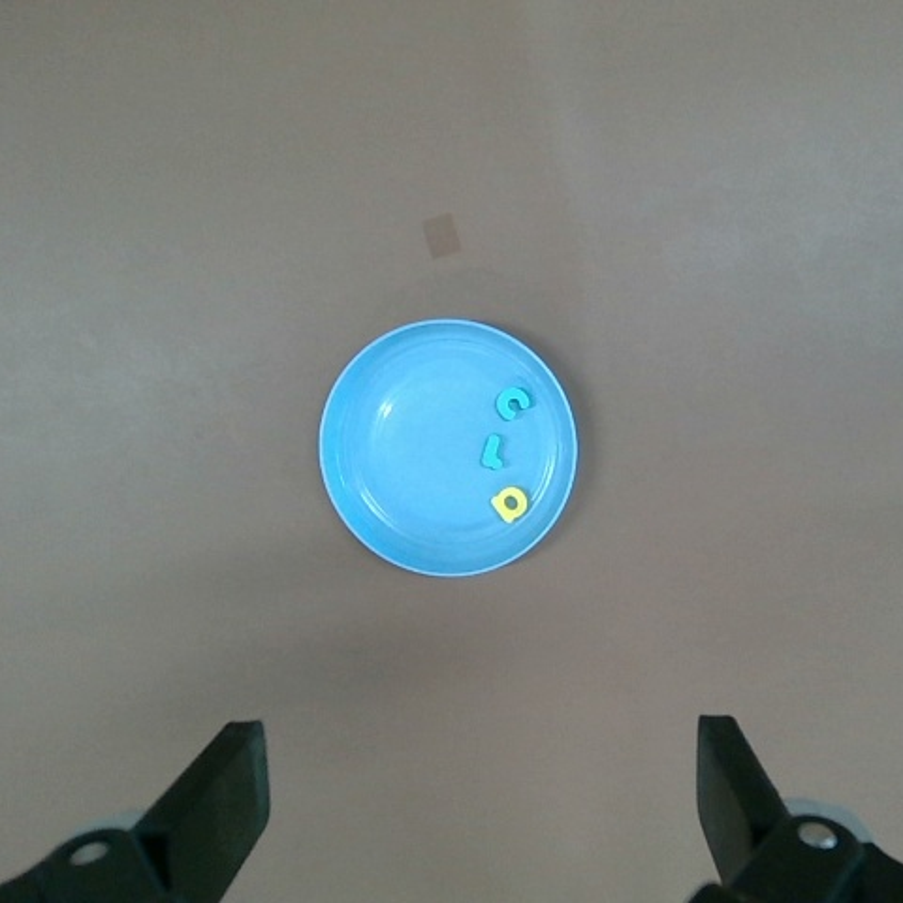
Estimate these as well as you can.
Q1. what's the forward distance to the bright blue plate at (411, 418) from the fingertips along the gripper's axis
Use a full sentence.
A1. The remaining forward travel before the fingers are even with the bright blue plate at (411, 418) is 16.2 inches.

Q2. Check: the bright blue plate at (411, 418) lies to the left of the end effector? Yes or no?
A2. yes

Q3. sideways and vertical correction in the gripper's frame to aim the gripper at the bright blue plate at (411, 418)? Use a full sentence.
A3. Aligning the claw with the bright blue plate at (411, 418) in the gripper's own frame takes 3.4 inches left and 2.3 inches up.

